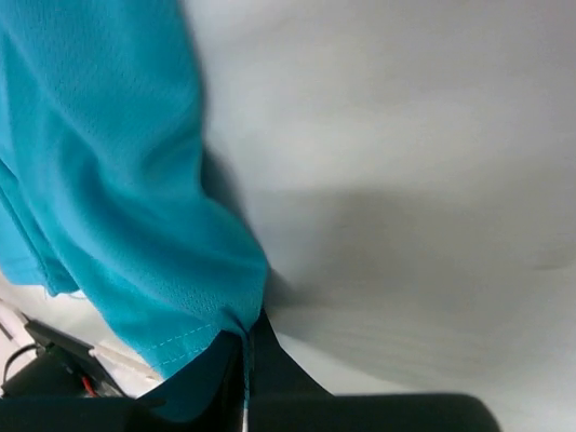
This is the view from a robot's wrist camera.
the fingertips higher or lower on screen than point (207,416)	higher
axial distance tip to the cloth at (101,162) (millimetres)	19
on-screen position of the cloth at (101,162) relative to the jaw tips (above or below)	above
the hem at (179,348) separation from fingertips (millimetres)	29
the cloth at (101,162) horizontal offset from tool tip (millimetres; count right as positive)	-42
